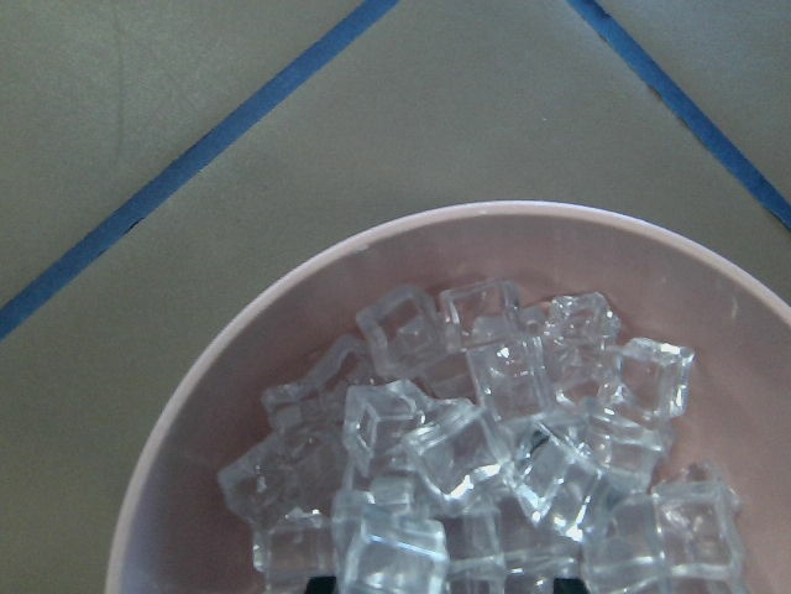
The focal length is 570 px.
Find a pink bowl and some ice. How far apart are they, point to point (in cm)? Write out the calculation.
Pink bowl: at (674, 291), depth ~ 16.4 cm
Ice: at (482, 309), depth ~ 18.7 cm
Difference across the image ~ 5.2 cm
Depth difference = 18.7 - 16.4 = 2.3 cm
Total distance = sqrt(difference across the image**2 + depth difference**2) = sqrt(5.2**2 + 2.3**2) = 5.7 cm
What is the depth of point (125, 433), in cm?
23.3
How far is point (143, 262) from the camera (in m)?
0.24
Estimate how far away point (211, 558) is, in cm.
17.5
